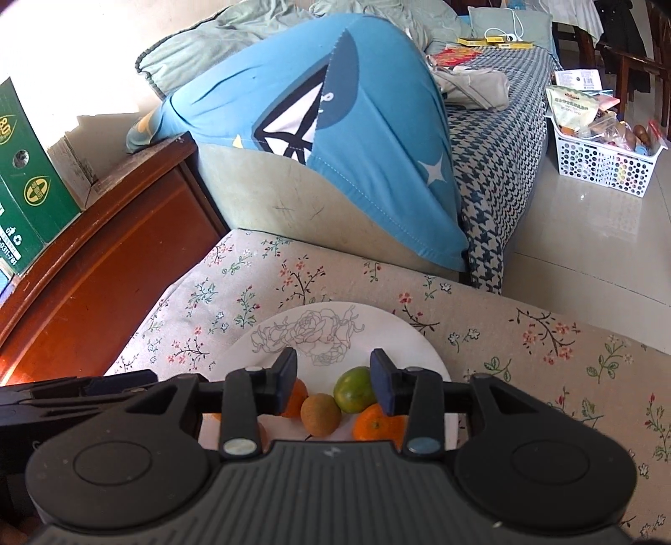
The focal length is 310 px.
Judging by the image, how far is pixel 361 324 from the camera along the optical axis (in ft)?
0.782

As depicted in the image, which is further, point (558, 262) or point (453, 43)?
point (453, 43)

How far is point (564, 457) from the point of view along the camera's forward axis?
0.043 meters

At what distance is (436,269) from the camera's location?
0.265m

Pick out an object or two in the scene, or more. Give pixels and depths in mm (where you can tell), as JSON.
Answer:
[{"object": "orange", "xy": [378, 424], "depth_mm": 165}, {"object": "white basket", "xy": [604, 164]}, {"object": "brown fruit", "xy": [321, 413], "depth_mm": 186}, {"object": "white plate", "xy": [260, 336], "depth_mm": 264}, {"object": "green fruit", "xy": [355, 388], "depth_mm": 184}]

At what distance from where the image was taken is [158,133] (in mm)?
381

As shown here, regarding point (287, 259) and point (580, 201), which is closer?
point (287, 259)

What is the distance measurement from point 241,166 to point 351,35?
0.648 feet

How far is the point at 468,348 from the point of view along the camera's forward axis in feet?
0.670

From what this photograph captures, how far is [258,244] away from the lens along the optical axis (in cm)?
37.0

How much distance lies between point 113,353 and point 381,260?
0.363m

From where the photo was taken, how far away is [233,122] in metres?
0.264

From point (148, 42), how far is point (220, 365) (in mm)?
800

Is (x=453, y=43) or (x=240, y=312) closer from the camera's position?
(x=240, y=312)

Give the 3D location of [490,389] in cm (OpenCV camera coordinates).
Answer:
(4.5, 3.0, 7.6)

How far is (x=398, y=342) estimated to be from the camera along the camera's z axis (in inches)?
8.51

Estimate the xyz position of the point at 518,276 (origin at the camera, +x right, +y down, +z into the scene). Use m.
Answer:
(0.442, -0.013, 0.642)

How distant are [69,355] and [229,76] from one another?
37.3 centimetres
